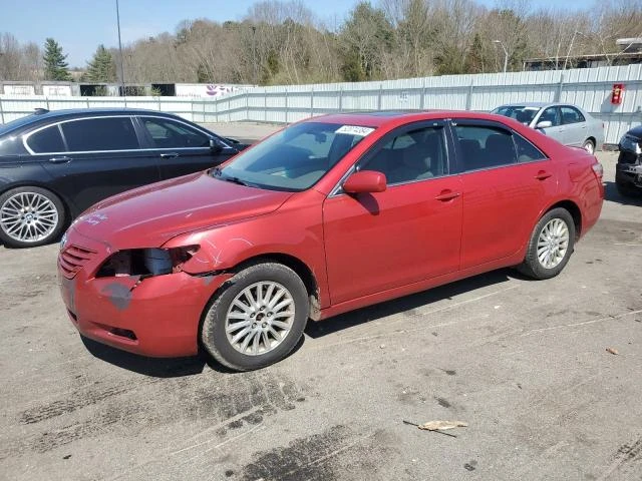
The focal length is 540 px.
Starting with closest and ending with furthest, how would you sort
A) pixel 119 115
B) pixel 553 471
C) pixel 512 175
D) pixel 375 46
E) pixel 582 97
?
pixel 553 471 < pixel 512 175 < pixel 119 115 < pixel 582 97 < pixel 375 46

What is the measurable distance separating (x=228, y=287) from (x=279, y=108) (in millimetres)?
30969

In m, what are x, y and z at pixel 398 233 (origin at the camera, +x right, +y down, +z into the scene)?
(0.56, -0.05, 3.88)

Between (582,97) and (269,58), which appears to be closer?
(582,97)

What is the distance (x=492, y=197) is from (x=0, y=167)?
5529 mm

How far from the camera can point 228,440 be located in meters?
2.84

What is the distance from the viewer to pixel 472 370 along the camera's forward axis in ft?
11.6

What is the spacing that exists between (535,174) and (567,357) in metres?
1.74

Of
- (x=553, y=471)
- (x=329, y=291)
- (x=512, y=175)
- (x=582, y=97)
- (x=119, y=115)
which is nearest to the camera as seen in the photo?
(x=553, y=471)

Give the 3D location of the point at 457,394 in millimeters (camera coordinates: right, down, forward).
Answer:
(828, 931, 3244)

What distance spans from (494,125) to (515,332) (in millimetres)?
1790

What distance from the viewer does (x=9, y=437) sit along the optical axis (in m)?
2.87

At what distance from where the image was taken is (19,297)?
16.4 ft

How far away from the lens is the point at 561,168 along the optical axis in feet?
16.2

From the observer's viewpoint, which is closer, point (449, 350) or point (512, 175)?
point (449, 350)

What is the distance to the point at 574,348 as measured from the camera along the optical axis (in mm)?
3820

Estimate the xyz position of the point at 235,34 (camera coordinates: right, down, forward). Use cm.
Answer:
(-1190, -2860, 7444)

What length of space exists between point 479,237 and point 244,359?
218 cm

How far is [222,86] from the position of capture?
5712cm

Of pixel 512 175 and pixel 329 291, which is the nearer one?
pixel 329 291

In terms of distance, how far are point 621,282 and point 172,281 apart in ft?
14.1

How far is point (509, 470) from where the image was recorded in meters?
2.58

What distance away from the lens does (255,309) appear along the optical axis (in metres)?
3.42
